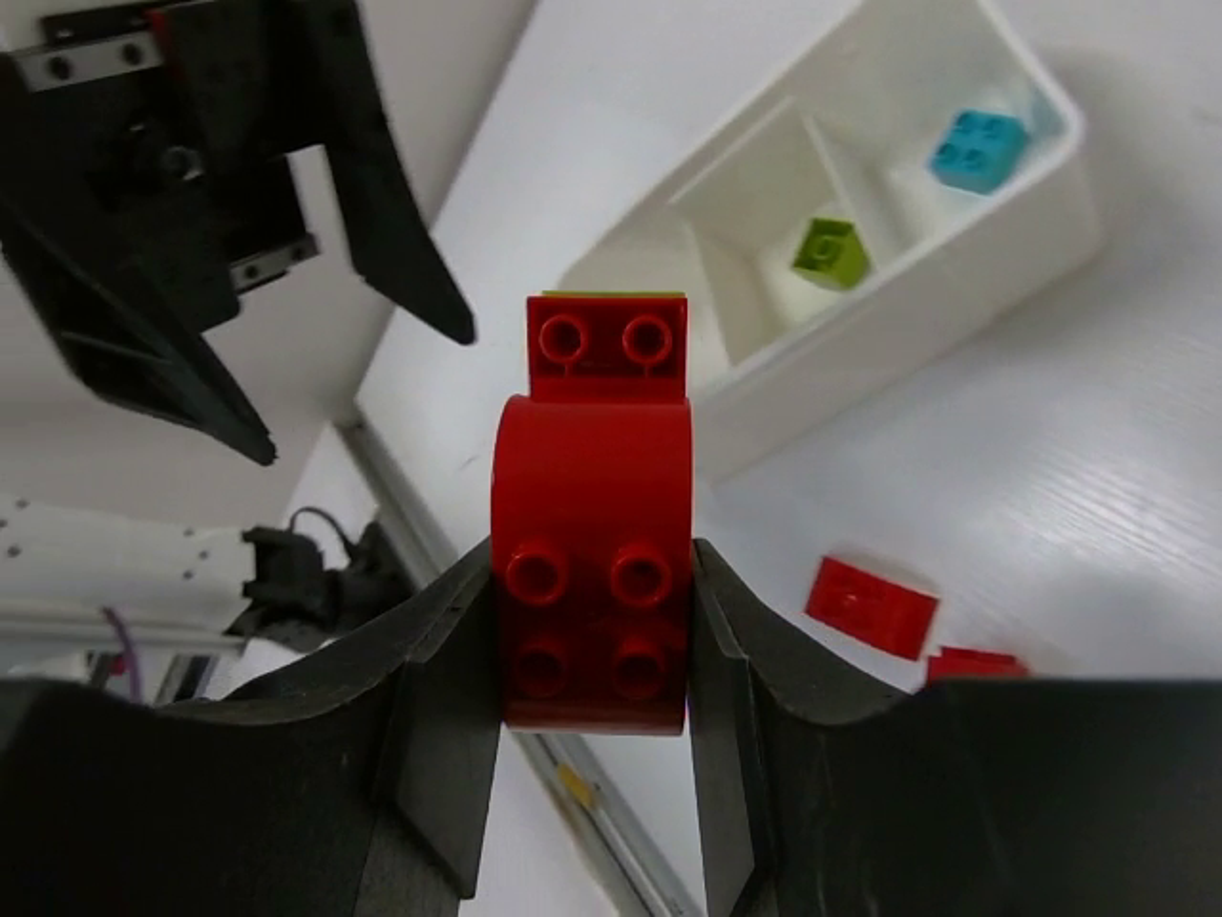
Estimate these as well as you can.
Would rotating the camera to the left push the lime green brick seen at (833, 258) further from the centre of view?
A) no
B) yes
B
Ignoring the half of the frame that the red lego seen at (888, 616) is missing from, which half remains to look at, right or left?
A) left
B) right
B
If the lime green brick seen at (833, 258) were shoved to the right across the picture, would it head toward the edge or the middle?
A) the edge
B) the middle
A
